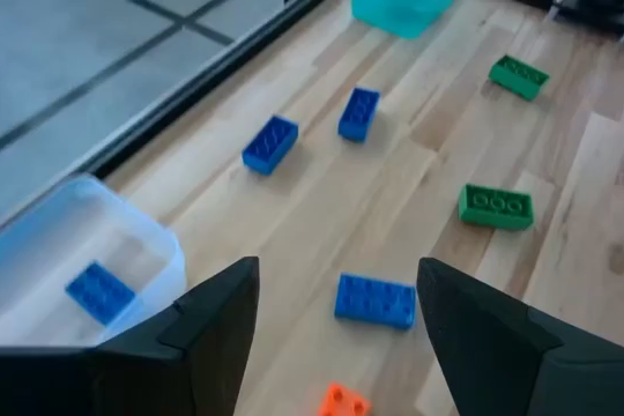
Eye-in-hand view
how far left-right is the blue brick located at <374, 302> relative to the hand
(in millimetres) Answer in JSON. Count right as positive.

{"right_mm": 41}

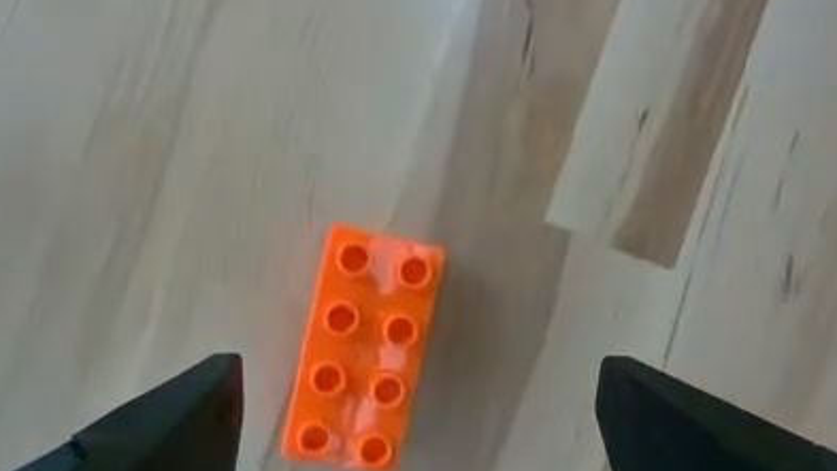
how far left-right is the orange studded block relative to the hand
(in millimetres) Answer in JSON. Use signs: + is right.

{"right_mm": -12}

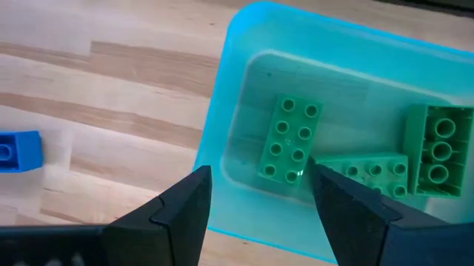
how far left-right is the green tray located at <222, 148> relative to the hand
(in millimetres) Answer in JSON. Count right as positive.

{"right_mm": -26}

